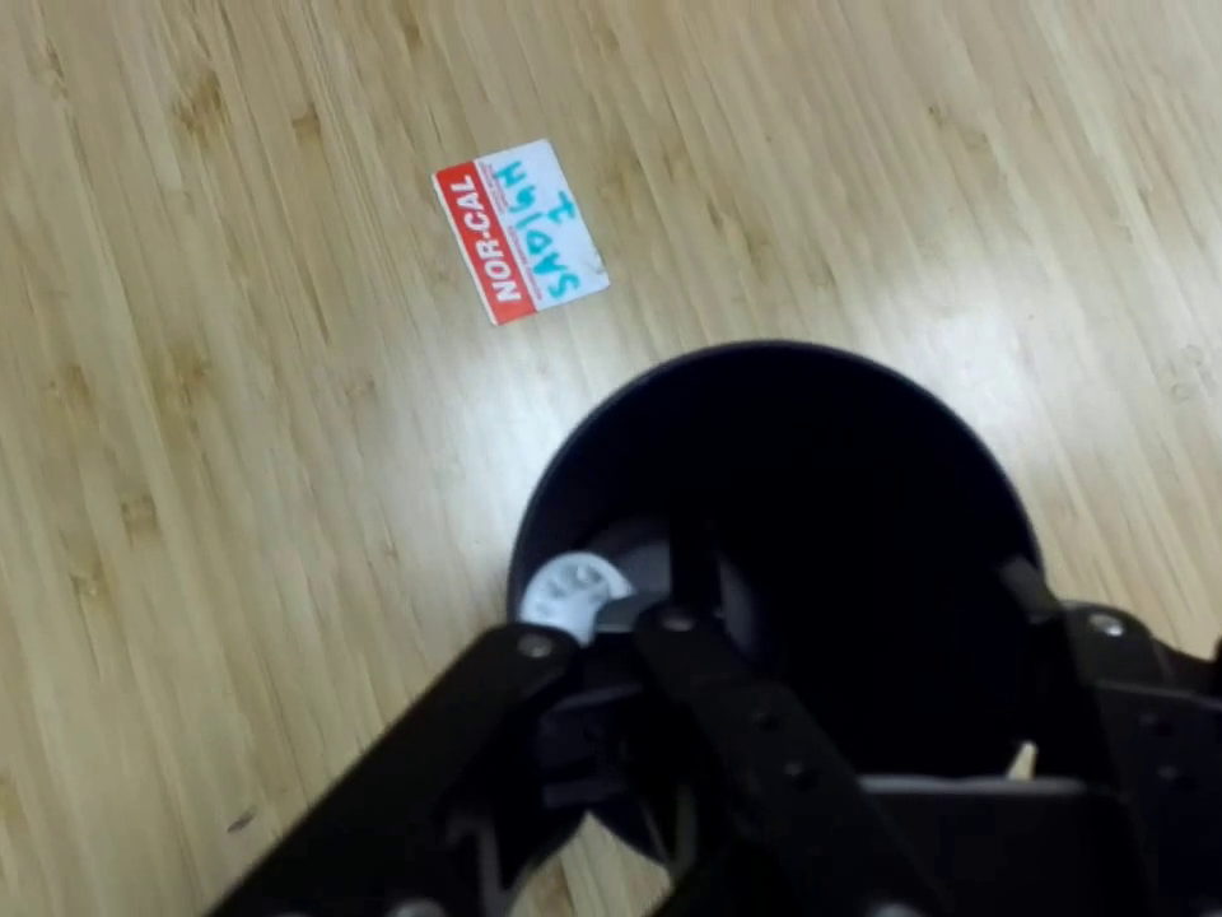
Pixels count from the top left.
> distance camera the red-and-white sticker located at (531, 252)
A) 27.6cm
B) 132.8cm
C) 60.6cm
A
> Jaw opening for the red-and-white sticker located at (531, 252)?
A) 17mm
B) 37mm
B
